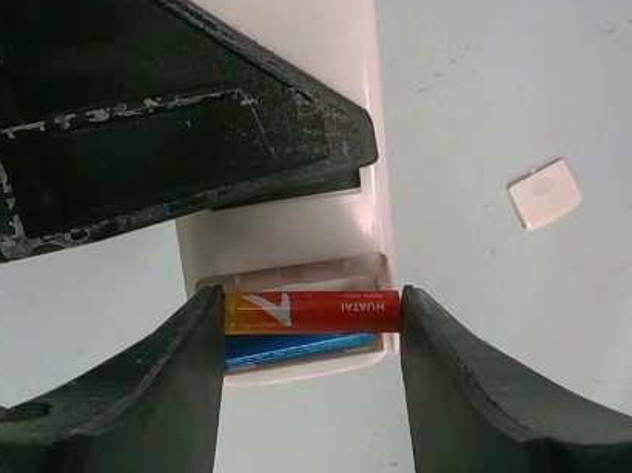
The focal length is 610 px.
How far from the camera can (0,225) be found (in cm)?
11.2

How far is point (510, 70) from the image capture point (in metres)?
0.41

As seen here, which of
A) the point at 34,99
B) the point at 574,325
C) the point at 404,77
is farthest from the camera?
the point at 574,325

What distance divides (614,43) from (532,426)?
1.418 feet

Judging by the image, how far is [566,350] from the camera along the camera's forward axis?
420 millimetres

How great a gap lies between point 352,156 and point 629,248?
1.206 feet

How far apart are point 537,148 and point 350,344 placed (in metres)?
0.31

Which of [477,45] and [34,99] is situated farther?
[477,45]

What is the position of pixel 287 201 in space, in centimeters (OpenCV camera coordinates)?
(-0.7, -0.9, 14.8)

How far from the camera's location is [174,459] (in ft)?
0.30

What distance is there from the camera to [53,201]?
0.12m

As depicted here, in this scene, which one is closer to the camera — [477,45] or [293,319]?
[293,319]

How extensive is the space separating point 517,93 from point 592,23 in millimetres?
79

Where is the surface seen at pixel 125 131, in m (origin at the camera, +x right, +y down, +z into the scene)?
(-0.039, -0.021, 0.123)

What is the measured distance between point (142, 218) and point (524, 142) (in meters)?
0.34

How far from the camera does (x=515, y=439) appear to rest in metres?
0.06

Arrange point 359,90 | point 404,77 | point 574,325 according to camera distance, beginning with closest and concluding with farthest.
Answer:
1. point 359,90
2. point 404,77
3. point 574,325

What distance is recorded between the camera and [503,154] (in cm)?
40.7

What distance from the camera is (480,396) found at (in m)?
0.08

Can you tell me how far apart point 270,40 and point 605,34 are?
0.37 metres

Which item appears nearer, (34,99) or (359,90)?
(34,99)

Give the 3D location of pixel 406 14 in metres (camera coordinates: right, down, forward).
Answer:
(0.058, -0.144, 0.389)

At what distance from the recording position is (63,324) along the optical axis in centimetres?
34.5
